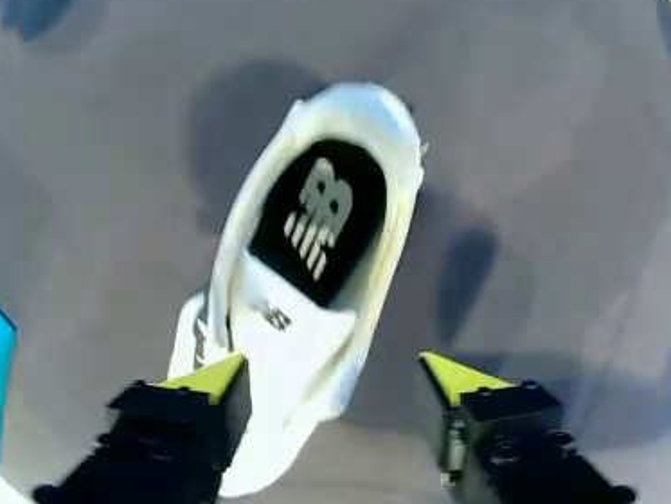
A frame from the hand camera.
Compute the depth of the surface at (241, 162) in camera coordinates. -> About 0.237m.
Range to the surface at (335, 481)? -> About 0.295m.
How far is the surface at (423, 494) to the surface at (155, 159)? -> About 0.365m.
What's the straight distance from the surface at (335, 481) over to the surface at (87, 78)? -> About 0.388m.
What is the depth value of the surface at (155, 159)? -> About 0.236m.
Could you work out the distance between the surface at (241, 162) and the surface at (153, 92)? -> About 0.084m.
